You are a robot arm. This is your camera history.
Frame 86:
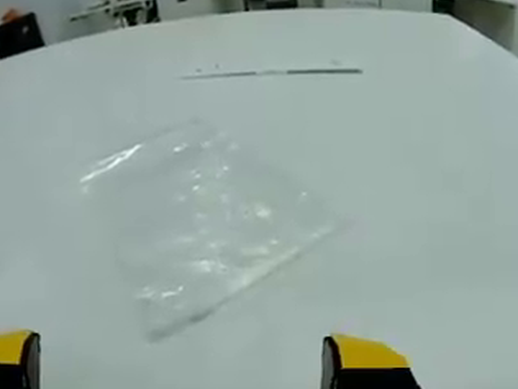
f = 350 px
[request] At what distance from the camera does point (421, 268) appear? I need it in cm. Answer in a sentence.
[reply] That's 20.8 cm.
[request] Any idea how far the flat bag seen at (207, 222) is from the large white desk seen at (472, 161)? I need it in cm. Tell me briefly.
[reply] Roughly 24.2 cm.
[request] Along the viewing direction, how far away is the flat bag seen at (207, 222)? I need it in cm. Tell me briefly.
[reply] 25.4 cm.
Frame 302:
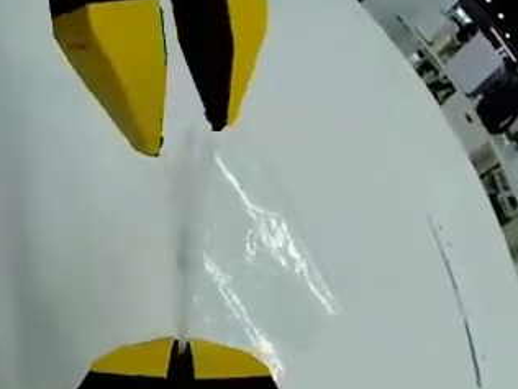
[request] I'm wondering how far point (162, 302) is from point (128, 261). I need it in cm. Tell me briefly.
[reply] Looks like 3.2 cm.
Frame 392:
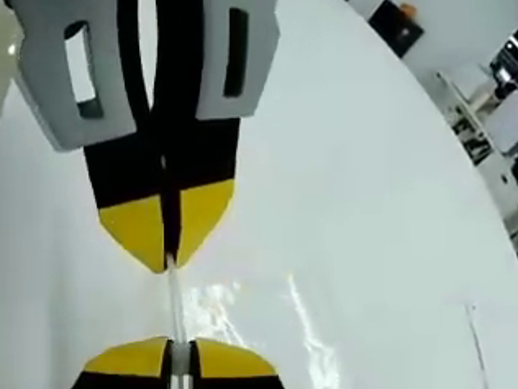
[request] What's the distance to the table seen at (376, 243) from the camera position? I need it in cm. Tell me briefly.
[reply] Around 35.3 cm.
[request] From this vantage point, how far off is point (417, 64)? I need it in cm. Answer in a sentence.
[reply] I'd estimate 183.7 cm.
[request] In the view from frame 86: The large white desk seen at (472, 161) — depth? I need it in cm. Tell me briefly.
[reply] About 27.2 cm from the camera.
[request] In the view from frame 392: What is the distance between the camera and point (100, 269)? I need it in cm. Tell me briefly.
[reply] Roughly 18.6 cm.
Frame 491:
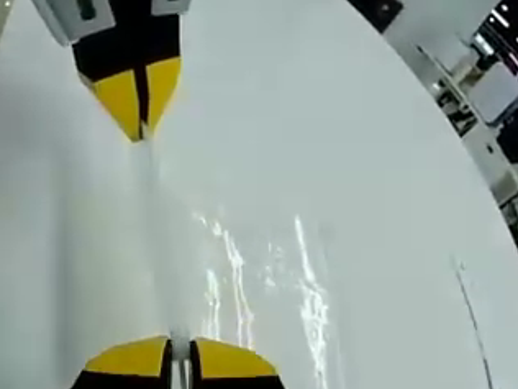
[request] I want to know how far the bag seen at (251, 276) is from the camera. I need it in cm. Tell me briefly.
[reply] 24.2 cm.
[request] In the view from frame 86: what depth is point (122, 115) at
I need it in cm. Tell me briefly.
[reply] 38.9 cm from the camera.
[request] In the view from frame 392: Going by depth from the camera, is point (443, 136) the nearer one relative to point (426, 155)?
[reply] No
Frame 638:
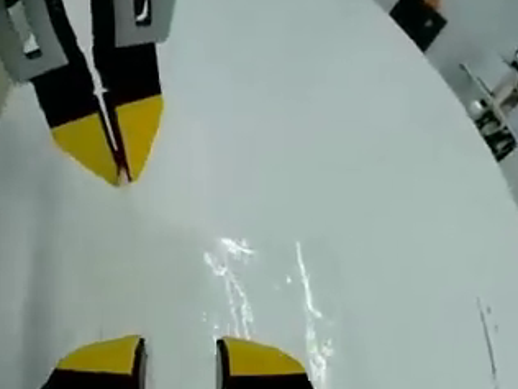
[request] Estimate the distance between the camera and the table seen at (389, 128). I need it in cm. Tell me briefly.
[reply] Approximately 47.7 cm.
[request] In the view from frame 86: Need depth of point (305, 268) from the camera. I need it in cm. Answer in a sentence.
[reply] Its depth is about 21.9 cm.
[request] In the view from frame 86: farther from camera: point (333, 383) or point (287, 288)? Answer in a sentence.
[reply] Point (287, 288) is farther.
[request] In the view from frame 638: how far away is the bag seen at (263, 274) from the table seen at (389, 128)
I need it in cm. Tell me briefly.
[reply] Roughly 33.3 cm in a straight line.
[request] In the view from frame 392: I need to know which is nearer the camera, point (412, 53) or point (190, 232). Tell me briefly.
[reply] Point (190, 232).
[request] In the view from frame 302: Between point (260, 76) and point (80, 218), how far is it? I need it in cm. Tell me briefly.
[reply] 24.9 cm or so.
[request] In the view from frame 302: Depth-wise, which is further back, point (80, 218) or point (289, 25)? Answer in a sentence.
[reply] Point (289, 25) is deeper.
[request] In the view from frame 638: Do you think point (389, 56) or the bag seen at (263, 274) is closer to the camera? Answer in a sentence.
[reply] That's the bag seen at (263, 274).
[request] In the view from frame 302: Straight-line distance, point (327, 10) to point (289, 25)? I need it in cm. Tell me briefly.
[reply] Around 22.7 cm, point to point.
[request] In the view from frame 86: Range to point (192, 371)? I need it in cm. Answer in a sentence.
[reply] The camera is 17.1 cm from point (192, 371).
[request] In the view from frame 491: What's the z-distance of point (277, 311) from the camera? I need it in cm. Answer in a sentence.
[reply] I'd say 24.0 cm.
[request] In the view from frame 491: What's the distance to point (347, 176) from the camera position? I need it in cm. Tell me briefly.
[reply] 37.6 cm.
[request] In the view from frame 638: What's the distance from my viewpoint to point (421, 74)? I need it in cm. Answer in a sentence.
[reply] It's about 75.9 cm away.
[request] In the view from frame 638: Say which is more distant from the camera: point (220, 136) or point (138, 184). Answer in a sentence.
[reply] Point (220, 136) is further away.
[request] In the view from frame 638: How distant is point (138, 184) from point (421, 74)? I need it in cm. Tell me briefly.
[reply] Just about 78.2 cm.
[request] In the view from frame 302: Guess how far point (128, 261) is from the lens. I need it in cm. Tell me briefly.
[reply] Around 18.8 cm.
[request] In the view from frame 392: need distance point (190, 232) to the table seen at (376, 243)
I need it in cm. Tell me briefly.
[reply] 26.2 cm or so.
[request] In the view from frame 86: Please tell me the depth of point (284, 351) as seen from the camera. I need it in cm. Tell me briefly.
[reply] Maybe 17.9 cm.
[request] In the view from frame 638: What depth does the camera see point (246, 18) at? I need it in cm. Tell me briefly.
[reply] Roughly 44.0 cm from the viewpoint.
